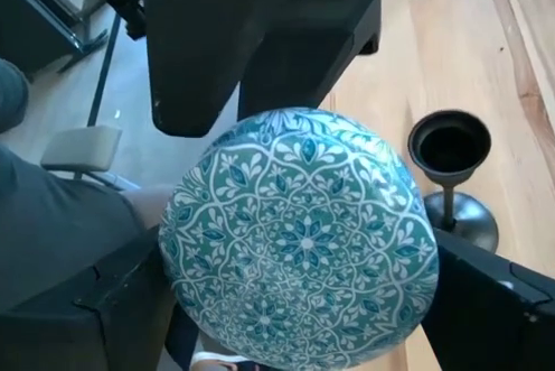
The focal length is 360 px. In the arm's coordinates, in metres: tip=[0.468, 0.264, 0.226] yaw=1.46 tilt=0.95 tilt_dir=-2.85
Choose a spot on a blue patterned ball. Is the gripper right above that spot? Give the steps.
Blue patterned ball: at (297, 241)
Going straight down, the gripper lands at: (296, 229)
Offset right in the picture: about 0.012 m
Offset up in the picture: about -0.013 m
Picture right, in the arm's axes = (cos(yaw), sin(yaw)) = (cos(1.46), sin(1.46)) = (0.111, 0.994)
Picture up, in the arm's axes = (-sin(yaw), cos(yaw)) = (-0.994, 0.111)
Move = offset right * picture right + offset up * picture up = 0.012 * (0.111, 0.994) + (-0.013) * (-0.994, 0.111) = (0.014, 0.010) m
Target = tip + move = (0.468, 0.264) + (0.014, 0.010) = (0.482, 0.274) m
Distance to move = sqrt(0.014^2 + 0.010^2) = 0.017 m
Lined up (within 0.02 m)? 0.017 < 0.02, so yes
